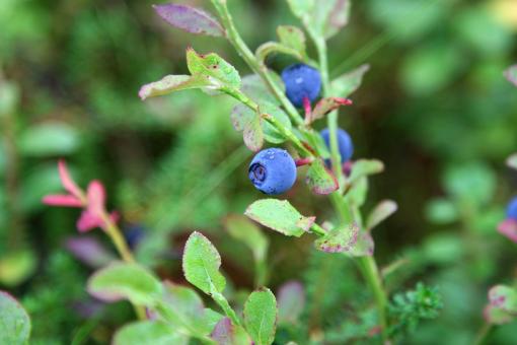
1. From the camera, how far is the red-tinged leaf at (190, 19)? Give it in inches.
7.2 in
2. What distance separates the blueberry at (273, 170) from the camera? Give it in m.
0.170 m
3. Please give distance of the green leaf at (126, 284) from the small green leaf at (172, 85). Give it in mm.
34 mm
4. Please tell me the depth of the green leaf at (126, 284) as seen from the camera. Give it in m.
0.152 m
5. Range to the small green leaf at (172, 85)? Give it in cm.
16.0 cm
